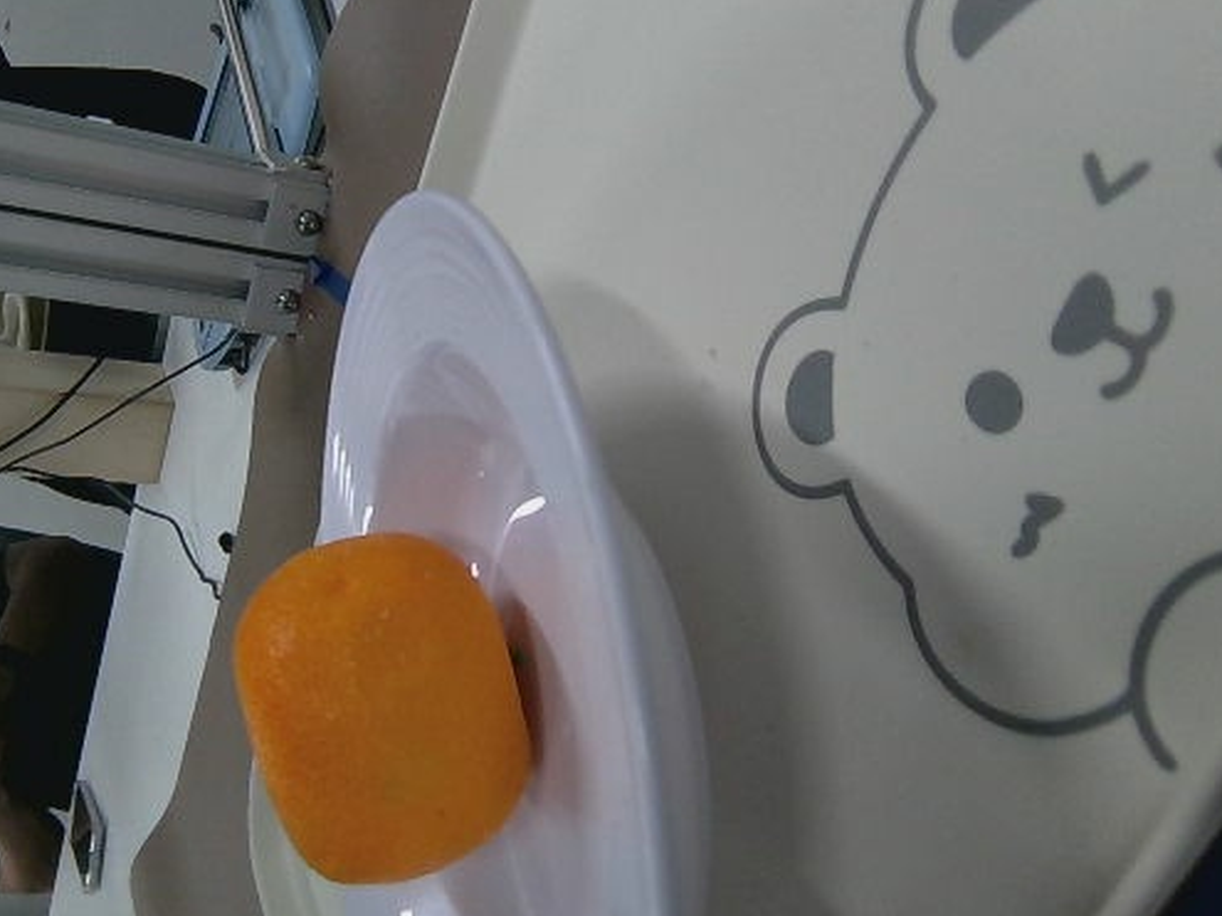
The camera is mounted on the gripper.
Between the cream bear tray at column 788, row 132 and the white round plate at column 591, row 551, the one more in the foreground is the white round plate.
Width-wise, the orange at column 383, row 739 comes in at 5.0 cm.
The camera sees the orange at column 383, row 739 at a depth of 20.5 cm.
